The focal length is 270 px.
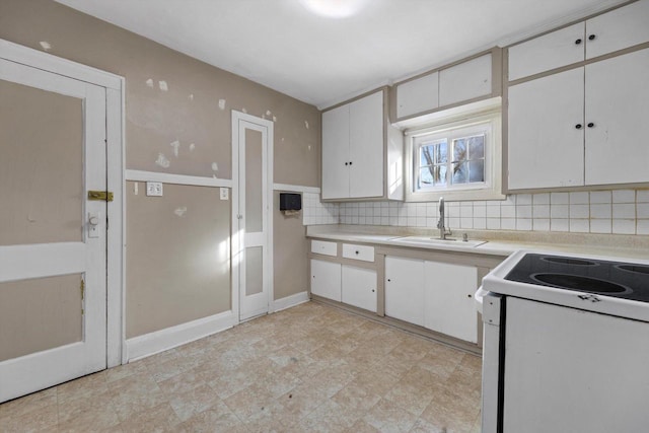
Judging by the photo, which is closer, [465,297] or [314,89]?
[465,297]

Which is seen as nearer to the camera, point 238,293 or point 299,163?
point 238,293

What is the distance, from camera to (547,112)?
197 centimetres

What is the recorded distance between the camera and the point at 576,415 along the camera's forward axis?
763mm

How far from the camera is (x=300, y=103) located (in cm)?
328

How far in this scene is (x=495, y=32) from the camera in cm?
204

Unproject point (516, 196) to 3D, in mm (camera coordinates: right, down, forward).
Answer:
(1660, -175, 2348)

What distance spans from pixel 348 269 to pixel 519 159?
1.79 m

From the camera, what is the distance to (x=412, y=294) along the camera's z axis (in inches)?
94.7

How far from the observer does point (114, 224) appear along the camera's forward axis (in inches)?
76.2

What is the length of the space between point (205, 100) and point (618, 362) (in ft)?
9.49

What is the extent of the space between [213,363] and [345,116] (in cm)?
276

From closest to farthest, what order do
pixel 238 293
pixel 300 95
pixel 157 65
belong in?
pixel 157 65 < pixel 238 293 < pixel 300 95

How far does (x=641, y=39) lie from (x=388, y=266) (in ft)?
7.30

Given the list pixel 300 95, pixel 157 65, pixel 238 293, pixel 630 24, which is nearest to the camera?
pixel 630 24

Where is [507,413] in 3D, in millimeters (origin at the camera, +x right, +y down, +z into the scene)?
(578, 621, 858)

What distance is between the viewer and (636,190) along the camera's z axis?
1.89 m

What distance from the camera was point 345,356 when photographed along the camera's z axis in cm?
205

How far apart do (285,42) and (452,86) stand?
148 cm

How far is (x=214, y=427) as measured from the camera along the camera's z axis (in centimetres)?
138

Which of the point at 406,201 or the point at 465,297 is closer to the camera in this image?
the point at 465,297

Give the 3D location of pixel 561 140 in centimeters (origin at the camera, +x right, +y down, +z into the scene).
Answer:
(167, -54, 192)

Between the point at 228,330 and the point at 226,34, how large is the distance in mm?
2485
